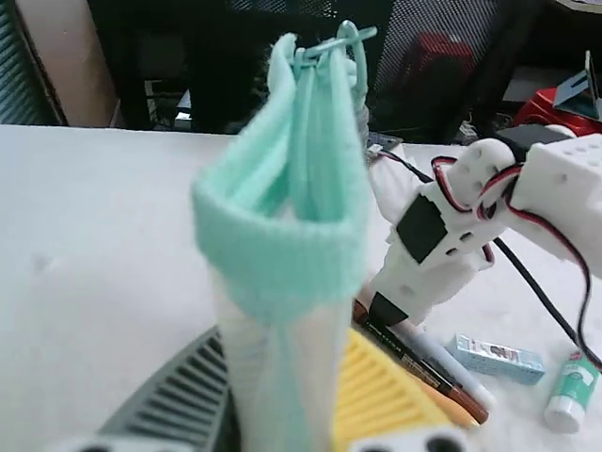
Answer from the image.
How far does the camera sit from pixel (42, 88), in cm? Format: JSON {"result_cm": 86.3}
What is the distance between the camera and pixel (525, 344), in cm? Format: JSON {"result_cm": 30.5}
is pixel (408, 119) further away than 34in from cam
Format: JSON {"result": false}
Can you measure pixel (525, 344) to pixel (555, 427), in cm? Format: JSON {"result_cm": 6.1}
